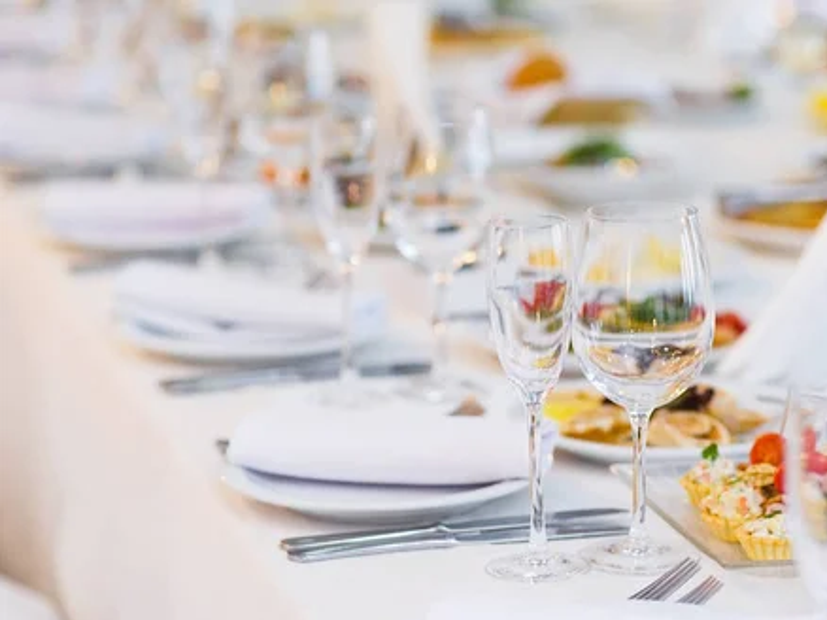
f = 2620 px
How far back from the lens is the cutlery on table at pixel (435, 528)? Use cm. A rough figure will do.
~166 cm
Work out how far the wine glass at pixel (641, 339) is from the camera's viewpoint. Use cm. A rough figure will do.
~153 cm
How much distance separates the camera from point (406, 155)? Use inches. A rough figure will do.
~78 in
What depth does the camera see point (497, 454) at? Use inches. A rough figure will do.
~67 in
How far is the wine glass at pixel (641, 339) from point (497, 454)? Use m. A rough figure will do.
~0.20 m
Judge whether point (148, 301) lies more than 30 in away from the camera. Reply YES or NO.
YES
